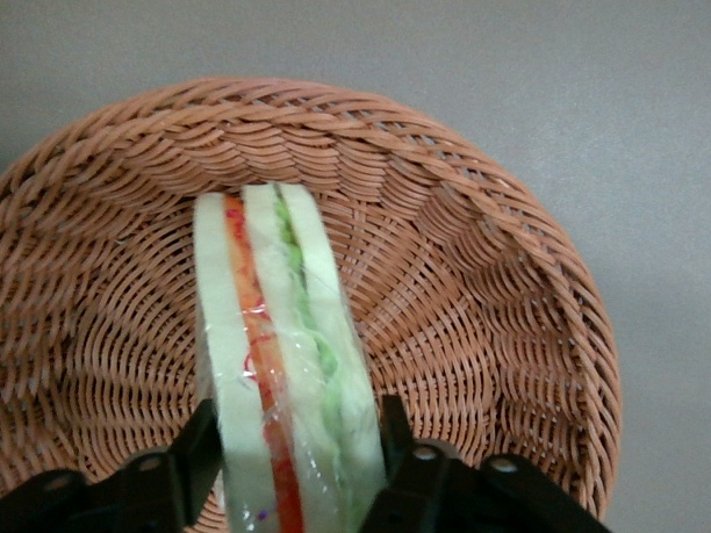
1. What depth does the camera see the sandwich @ x=287, y=367 at?
13.5cm
2. Tell me the distance between the camera and the point at x=590, y=368.
17.7cm
3. At which pixel can you see the basket, and how far away, in cm?
x=501, y=285, 19.7cm
4. From the camera, how far is the point at x=272, y=243?
15.2cm
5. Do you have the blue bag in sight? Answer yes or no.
no
